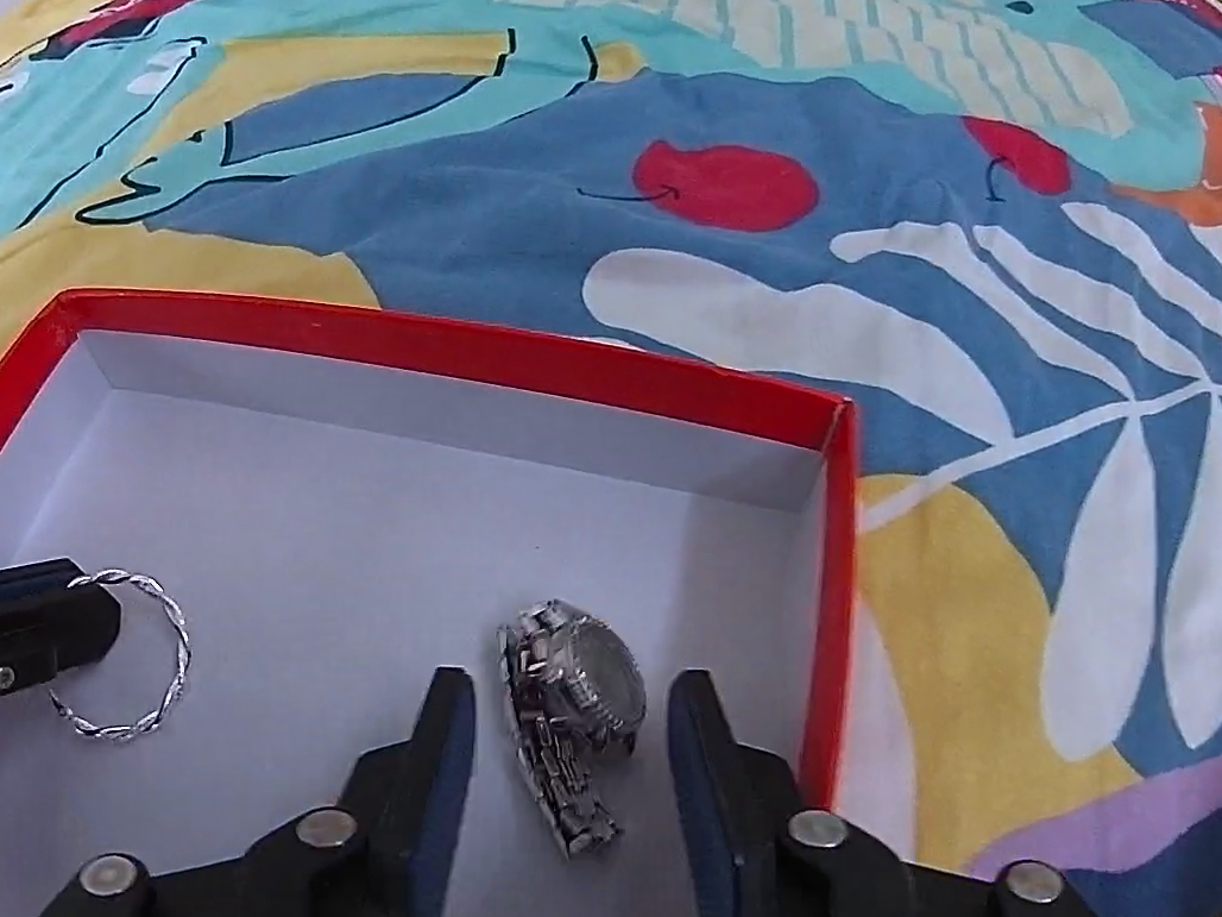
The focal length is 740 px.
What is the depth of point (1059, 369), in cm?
17.1
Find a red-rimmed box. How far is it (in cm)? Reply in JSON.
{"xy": [346, 489], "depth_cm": 16.7}
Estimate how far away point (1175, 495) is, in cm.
15.2
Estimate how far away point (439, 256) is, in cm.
20.6
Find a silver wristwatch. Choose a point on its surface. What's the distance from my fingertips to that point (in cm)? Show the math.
Where the fingertips would meet: pixel (576, 705), depth ≈ 12.9 cm
Silver wristwatch: pixel (569, 677), depth ≈ 12.8 cm
Ahead = object depth - fingertip depth = 12.8 - 12.9 = -0.1 cm
Right of the fingertips ≈ -0.1 cm
Down from the fingertips ≈ -0.5 cm
Straight-line distance = √(ahead² + right² + down²) = √((-0.1)² + (-0.1)² + (-0.5)²) = 0.5 cm
